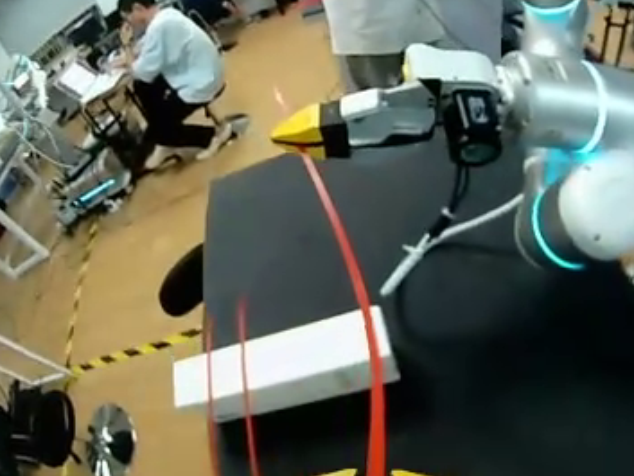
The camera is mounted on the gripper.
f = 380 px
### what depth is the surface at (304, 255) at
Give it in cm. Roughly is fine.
64 cm.

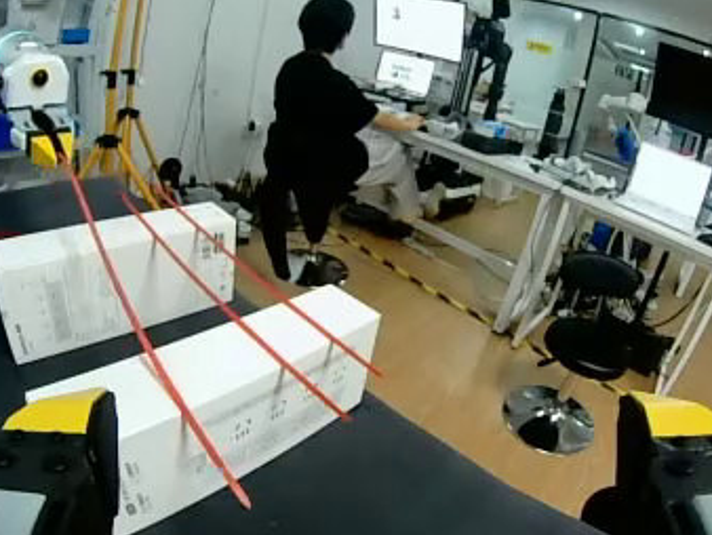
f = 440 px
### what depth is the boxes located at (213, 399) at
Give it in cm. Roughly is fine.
26 cm.

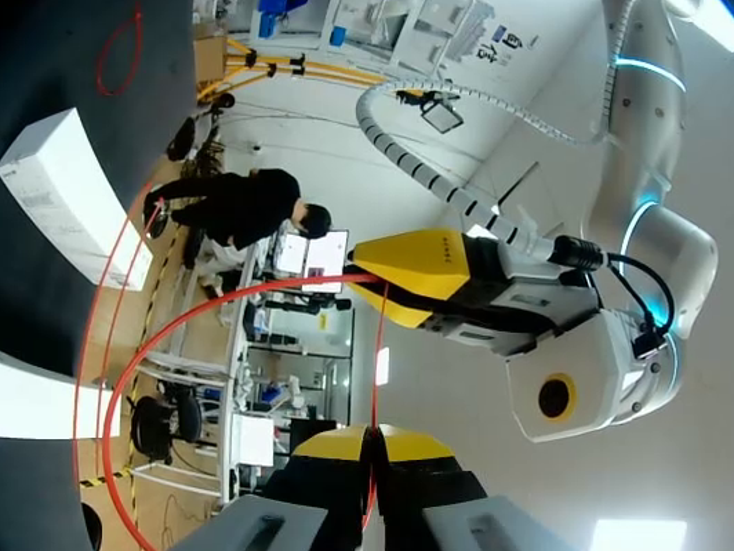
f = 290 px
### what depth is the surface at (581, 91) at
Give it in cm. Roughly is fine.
135 cm.

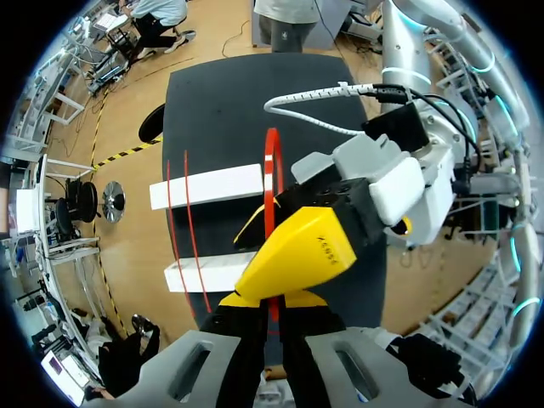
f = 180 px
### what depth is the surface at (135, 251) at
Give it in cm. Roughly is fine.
118 cm.

